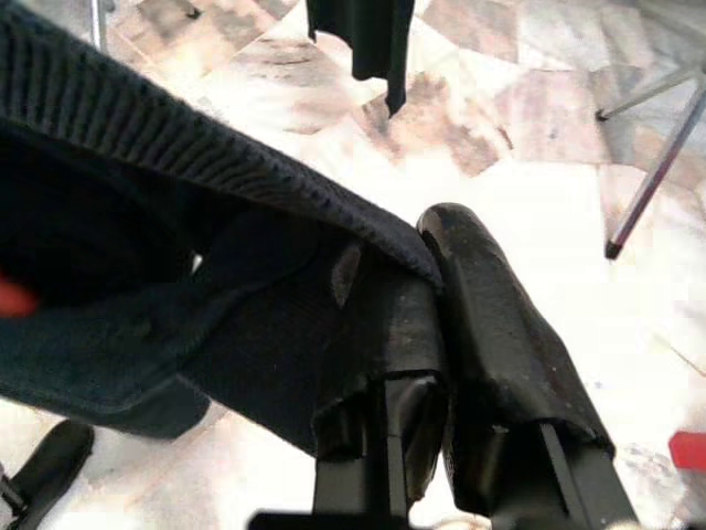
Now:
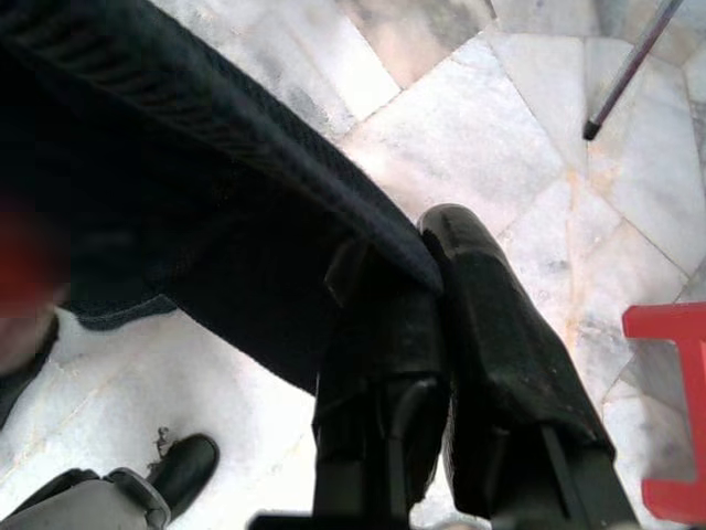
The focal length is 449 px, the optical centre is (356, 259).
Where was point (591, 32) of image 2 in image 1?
[603, 160]
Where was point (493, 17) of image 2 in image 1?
[510, 148]
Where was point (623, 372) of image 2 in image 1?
[680, 509]
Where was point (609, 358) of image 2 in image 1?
[660, 491]
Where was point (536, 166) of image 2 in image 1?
[562, 284]
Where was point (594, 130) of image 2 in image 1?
[616, 250]
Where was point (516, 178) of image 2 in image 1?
[543, 296]
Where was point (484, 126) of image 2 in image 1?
[508, 246]
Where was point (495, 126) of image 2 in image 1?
[519, 246]
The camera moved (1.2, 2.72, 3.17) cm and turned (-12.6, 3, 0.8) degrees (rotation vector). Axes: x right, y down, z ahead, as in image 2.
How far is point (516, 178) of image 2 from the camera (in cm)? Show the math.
Same point in image 1: (543, 296)
Lens distortion: small
Corrected for the turn = (543, 296) rotated by (12.6, -3, -0.8) degrees = (517, 195)
Parallax in y = 195 - 178 = 17 px
Pixels from centre = 195 - 259 = -64 px
Depth = (focal length * move down - pixels from centre * move ahead) / parallax = (449 * 2.72 - (-64) * 3.17) / 17 = (1221.28 - (-202.88)) / 17 = 1424.16 / 17 = 83.8 cm
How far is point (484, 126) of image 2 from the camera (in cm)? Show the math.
Same point in image 1: (508, 246)
Lens distortion: small
Corrected for the turn = (508, 246) rotated by (12.6, -3, -0.8) degrees = (486, 144)
Parallax in y = 144 - 126 = 18 px
Pixels from centre = 144 - 259 = -115 px
Depth = (focal length * move down - pixels from centre * move ahead) / parallax = (449 * 2.72 - (-115) * 3.17) / 18 = (1221.28 - (-364.55)) / 18 = 1585.83 / 18 = 88.1 cm
